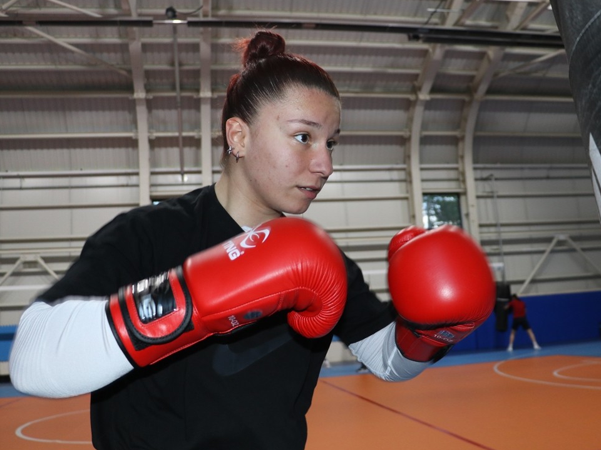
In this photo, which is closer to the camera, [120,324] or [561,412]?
[120,324]

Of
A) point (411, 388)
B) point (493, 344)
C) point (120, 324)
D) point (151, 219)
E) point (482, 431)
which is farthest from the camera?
point (493, 344)

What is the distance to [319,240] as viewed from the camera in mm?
1052

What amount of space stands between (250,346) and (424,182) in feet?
34.2

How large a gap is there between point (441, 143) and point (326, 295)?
10.9m

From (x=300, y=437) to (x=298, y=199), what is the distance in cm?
56

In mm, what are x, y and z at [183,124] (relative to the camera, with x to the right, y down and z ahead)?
(-2208, -1906, 10417)

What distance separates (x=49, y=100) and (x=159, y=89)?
198cm

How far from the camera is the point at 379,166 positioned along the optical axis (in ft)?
36.4

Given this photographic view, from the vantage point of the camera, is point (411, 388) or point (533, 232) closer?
point (411, 388)

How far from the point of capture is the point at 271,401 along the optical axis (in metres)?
1.23

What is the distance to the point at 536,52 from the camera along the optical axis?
10.2 meters

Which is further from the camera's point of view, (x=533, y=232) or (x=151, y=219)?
(x=533, y=232)

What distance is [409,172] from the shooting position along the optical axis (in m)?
11.0

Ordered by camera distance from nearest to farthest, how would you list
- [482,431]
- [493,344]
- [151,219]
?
1. [151,219]
2. [482,431]
3. [493,344]

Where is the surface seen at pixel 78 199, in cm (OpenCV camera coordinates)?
(-415, -49, 1039)

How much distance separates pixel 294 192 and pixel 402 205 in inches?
397

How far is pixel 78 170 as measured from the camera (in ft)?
34.2

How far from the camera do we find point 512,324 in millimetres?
10110

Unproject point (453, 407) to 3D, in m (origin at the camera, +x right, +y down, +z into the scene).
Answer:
(1.36, 1.62, 4.77)

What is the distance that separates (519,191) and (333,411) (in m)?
8.50

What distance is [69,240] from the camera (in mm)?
10142

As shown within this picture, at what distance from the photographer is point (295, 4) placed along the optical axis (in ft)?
29.8
